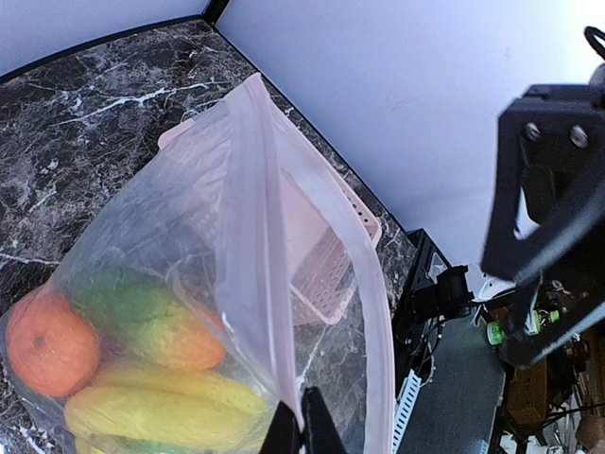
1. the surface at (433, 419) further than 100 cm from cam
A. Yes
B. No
B
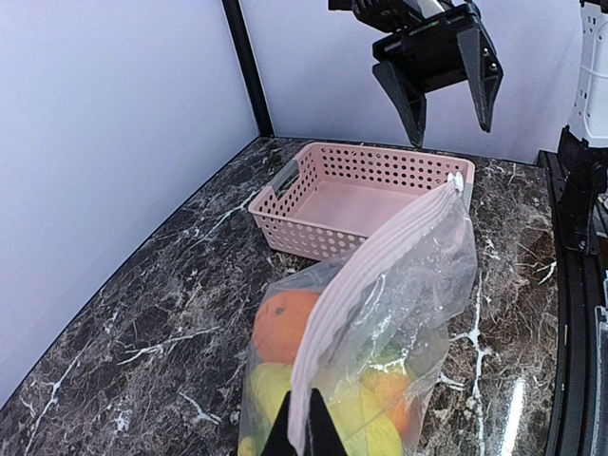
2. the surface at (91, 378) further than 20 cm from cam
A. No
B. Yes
B
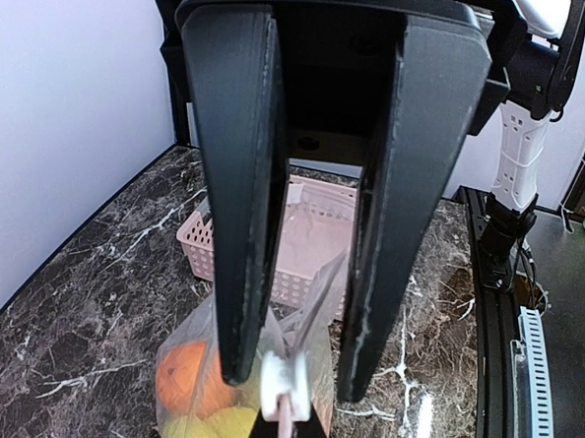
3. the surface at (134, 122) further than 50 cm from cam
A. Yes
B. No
A
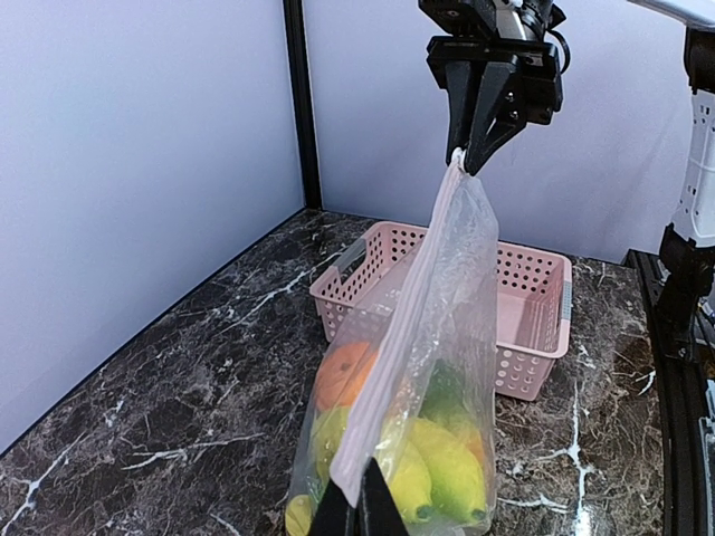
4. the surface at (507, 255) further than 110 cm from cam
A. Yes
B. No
B
